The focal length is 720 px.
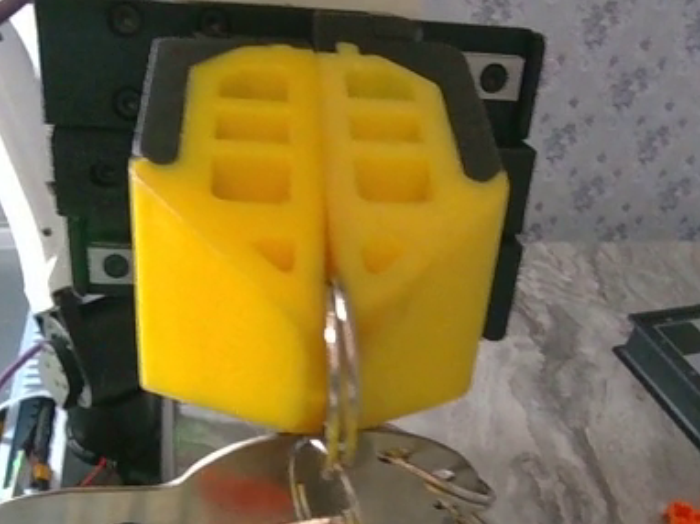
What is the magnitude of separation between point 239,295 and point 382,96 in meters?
0.050

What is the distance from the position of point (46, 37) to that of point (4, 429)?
0.473 m

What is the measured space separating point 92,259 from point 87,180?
20mm

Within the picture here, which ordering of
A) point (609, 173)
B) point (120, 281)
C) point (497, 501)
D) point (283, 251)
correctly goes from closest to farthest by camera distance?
1. point (283, 251)
2. point (120, 281)
3. point (497, 501)
4. point (609, 173)

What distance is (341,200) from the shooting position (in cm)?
9.3

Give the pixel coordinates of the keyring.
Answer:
(343, 416)

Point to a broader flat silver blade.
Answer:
(92, 521)

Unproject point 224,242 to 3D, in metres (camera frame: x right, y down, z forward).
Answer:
(-0.015, -0.002, 0.084)

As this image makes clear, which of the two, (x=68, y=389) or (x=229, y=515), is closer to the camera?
(x=229, y=515)

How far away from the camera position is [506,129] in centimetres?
16.2

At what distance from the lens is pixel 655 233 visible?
3.080 ft

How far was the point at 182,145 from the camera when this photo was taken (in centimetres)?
9.7

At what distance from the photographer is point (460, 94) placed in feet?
0.383

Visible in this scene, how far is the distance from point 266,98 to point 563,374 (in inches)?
23.14

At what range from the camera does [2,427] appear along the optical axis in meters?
0.525

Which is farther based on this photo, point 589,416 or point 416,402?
point 589,416

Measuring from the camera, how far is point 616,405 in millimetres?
625

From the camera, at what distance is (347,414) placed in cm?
7.9

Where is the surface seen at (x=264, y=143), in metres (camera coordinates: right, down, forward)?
(-0.012, -0.016, 0.099)
